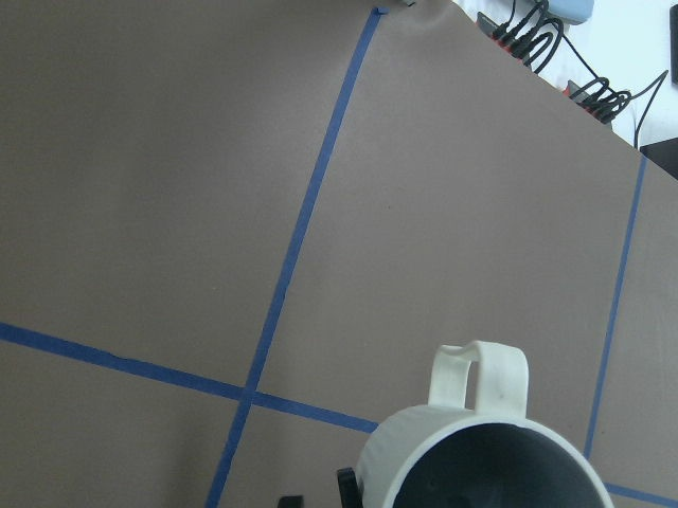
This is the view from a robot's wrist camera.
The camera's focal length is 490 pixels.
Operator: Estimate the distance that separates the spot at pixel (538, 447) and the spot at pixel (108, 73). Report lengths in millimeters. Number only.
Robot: 344
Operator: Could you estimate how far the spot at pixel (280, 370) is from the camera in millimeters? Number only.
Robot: 382
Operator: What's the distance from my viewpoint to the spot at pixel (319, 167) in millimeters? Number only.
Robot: 408
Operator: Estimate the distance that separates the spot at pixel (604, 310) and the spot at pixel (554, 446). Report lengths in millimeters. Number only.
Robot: 424
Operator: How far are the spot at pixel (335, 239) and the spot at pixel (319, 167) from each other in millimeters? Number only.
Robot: 61
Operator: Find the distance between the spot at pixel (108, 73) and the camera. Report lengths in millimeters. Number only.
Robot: 338
